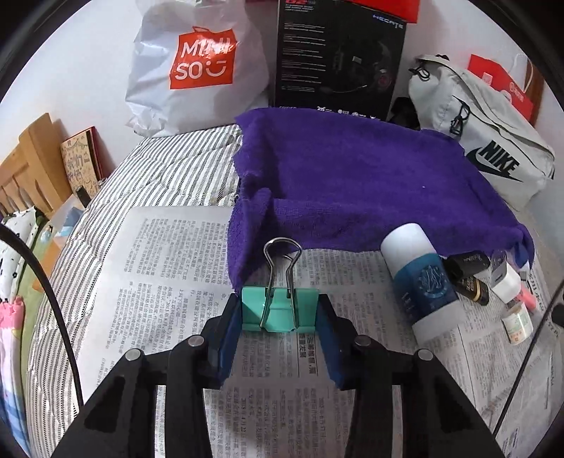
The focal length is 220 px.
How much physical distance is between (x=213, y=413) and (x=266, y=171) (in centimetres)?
17.4

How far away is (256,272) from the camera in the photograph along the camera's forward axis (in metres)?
0.14

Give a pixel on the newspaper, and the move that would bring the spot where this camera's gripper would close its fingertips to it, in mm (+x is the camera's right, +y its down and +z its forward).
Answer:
(169, 282), offset (-72, -10, -1)

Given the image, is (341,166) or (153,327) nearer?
(153,327)

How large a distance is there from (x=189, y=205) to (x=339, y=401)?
182mm

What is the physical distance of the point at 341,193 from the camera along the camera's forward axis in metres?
0.19

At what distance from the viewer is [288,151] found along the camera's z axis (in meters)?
0.23

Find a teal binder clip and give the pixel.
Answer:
(253, 311)

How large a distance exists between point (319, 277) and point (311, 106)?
312 millimetres

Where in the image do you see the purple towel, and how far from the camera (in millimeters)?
[352, 183], 199 millimeters

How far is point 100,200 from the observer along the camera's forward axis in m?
0.19

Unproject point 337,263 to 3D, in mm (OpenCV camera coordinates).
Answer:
(41, 13, 146)

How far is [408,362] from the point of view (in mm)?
65

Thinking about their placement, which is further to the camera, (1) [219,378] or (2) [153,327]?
(2) [153,327]

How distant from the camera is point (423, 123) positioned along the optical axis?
0.30m

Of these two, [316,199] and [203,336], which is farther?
[316,199]

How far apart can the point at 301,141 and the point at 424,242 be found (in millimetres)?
194

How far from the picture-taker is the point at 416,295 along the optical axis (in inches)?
4.14

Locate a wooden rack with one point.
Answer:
(28, 169)

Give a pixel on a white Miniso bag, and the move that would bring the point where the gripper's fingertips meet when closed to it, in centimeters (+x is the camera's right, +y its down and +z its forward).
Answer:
[197,67], offset (-10.2, -25.9, 5.8)

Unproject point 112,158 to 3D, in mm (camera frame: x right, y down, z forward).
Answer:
(-481, -251, 452)

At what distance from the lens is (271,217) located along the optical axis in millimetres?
123
